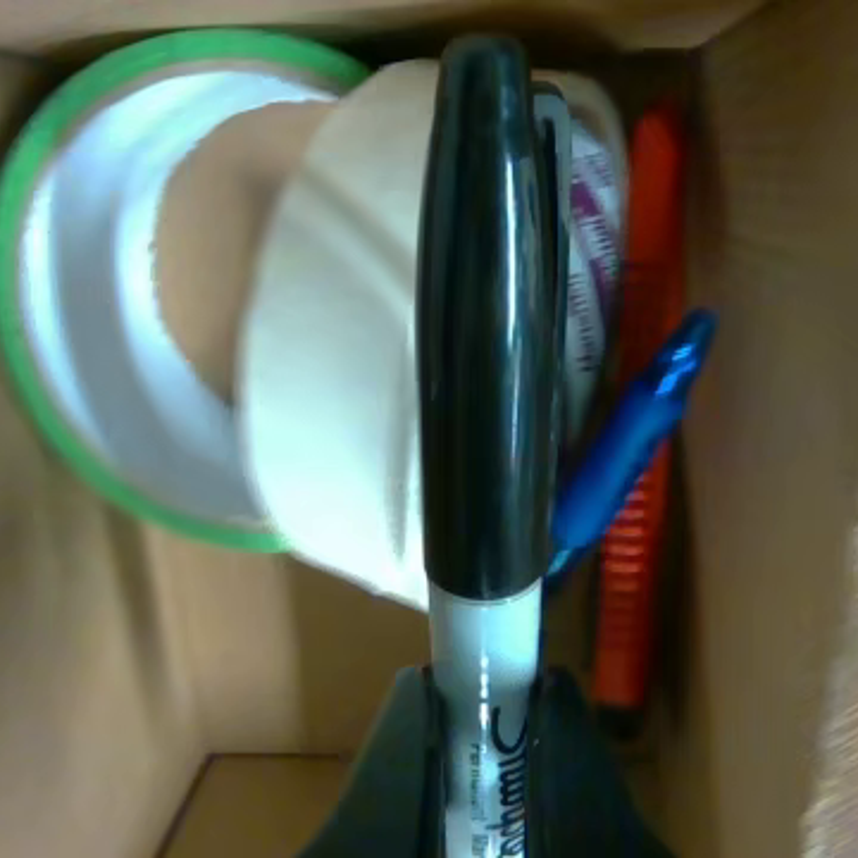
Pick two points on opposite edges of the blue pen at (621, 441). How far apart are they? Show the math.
Physical size ≈ 1.1 cm
Opposite edges: (603, 429), (650, 460)
Size in the image = sqrt((650 - 603)^2 + (460 - 429)^2) = 56 px
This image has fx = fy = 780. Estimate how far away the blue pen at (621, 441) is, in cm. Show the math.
Depth = focal length * physical size / size in the image = 780 * 1.1 / 56 = 15.3 cm
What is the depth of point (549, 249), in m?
0.07
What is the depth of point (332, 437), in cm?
11.8
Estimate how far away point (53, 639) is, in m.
0.15
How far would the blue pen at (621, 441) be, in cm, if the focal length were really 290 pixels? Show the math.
Depth = focal length * physical size / size in the image = 290 * 1.1 / 56 = 5.7 cm
